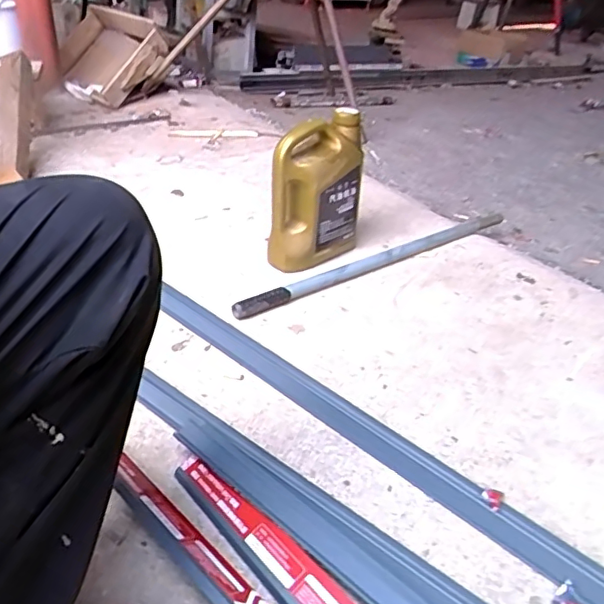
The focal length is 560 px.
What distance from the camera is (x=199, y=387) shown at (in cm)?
80.2

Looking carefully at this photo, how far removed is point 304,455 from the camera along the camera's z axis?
710 mm

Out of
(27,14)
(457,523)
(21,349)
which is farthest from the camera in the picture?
(27,14)

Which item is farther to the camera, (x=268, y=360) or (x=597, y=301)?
(x=597, y=301)

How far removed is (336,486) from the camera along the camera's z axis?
67.0cm

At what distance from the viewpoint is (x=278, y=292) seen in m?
0.968

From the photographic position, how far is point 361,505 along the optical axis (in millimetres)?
651

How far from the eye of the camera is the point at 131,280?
375mm

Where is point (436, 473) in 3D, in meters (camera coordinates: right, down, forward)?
(0.163, 0.208, 0.679)

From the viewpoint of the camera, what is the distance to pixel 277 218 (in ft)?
3.383

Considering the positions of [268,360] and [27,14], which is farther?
[27,14]

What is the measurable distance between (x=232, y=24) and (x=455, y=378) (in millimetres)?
1958

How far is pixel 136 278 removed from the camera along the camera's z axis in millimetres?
377

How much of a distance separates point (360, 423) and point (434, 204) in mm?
829

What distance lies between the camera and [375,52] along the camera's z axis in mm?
2650

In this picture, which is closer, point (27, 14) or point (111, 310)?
point (111, 310)

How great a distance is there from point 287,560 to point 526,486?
309 millimetres

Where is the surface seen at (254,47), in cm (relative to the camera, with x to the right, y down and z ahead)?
(-19.1, -102.6, 226.3)

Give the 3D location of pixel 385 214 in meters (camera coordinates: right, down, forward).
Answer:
(0.189, -0.198, 1.273)

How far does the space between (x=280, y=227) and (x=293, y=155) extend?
0.138 meters

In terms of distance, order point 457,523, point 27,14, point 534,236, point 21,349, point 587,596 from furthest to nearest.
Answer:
point 27,14, point 534,236, point 457,523, point 587,596, point 21,349

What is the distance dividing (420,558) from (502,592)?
0.085 metres

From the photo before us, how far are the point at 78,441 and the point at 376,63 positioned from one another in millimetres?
2624
